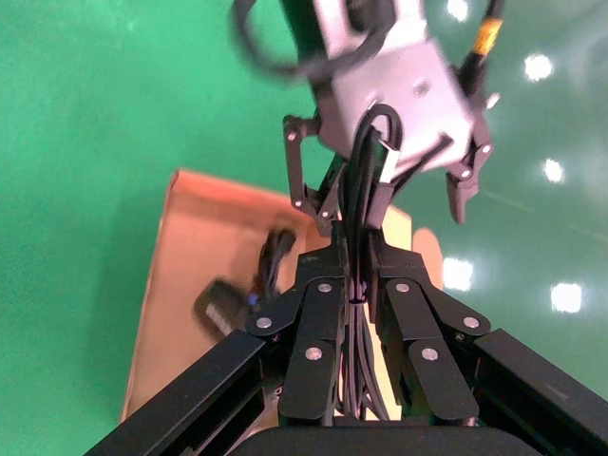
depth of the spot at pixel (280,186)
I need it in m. 0.511
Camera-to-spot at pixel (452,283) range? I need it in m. 0.628
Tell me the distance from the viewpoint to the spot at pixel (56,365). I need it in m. 0.368
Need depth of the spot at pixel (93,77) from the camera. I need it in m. 0.445
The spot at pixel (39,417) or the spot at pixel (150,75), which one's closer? spot at pixel (39,417)
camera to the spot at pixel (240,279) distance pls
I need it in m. 0.455
